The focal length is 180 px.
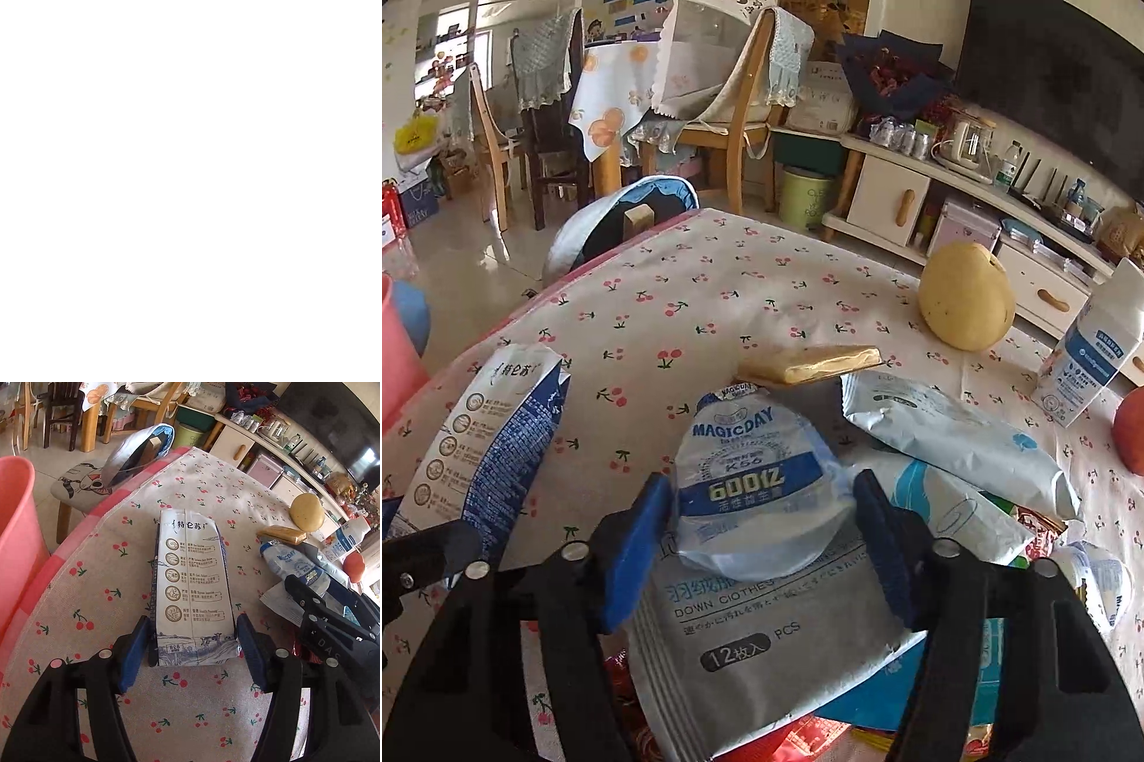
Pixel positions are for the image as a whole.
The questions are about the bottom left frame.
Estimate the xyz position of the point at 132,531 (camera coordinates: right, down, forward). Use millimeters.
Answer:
(-54, -38, 162)

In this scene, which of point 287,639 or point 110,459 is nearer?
point 287,639

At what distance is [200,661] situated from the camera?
10.5cm

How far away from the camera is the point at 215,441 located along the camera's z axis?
1.073m

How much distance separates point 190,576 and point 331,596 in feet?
0.544

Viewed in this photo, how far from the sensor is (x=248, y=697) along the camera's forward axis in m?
0.122

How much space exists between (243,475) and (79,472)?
19.38 inches

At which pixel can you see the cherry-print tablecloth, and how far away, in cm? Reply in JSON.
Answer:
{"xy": [144, 478], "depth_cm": 21.1}

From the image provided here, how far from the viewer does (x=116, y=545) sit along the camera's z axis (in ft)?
0.487

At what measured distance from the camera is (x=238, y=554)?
0.201 m

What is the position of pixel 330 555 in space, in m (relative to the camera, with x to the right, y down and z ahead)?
(0.322, -0.039, 0.316)

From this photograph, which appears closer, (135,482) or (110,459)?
(135,482)

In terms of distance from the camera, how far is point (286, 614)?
0.143 m

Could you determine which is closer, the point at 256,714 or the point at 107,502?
the point at 256,714

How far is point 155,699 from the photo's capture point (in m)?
0.100

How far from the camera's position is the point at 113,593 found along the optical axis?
0.419 ft

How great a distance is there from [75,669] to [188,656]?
6.7 cm

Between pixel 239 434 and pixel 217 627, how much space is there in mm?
1343
